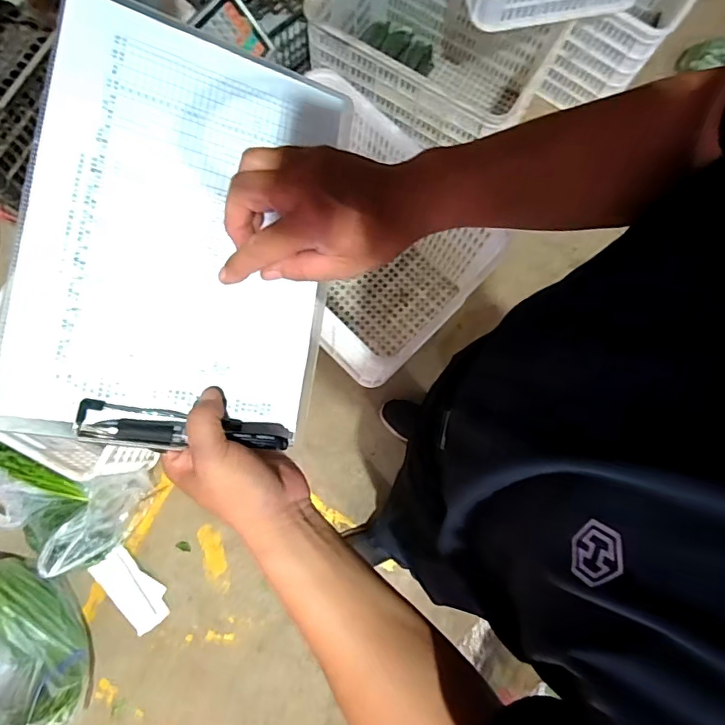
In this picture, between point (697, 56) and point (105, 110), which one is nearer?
point (105, 110)

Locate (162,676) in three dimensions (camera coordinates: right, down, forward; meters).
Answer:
(-0.521, 0.815, 1.230)

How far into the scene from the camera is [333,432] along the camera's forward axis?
1.386 m

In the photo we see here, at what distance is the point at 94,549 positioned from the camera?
1161 mm

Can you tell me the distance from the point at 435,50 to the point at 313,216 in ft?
4.832

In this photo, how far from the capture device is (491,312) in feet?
4.790

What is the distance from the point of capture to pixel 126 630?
1221 millimetres

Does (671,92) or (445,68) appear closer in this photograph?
(671,92)

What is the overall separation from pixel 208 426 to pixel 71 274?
5.49 inches

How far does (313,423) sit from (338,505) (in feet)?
0.761

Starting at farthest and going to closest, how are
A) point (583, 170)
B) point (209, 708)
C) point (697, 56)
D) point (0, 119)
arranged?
point (697, 56) > point (209, 708) > point (0, 119) > point (583, 170)

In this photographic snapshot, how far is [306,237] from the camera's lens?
0.333m

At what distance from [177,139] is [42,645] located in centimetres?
131.1

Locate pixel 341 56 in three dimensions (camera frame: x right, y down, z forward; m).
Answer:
(-0.058, -0.757, 1.272)

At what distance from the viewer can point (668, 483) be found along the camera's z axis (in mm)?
200

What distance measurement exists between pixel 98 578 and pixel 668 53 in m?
2.387

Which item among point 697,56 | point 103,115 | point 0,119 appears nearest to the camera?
point 103,115

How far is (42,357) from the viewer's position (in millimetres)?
317

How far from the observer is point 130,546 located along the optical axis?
1.276 metres

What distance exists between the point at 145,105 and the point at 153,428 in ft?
0.756

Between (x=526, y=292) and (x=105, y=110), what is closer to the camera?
(x=105, y=110)

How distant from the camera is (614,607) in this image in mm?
203

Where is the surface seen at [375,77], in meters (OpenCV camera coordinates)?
(0.027, -0.710, 1.283)
